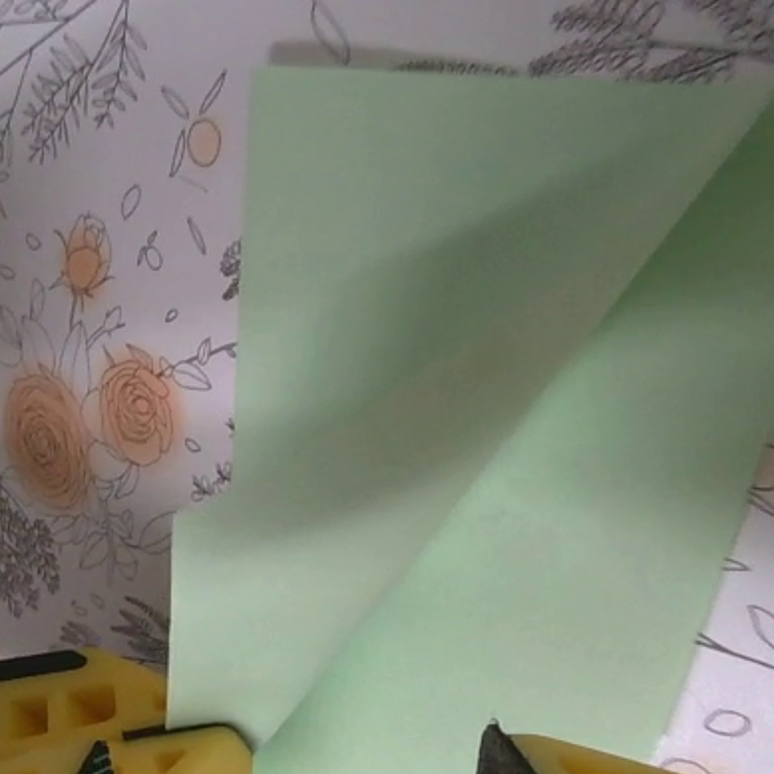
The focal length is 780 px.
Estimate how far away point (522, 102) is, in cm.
11.8
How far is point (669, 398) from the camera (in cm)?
11.5
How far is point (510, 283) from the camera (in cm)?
12.6
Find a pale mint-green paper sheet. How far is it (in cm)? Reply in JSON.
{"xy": [450, 229], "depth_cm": 13.0}
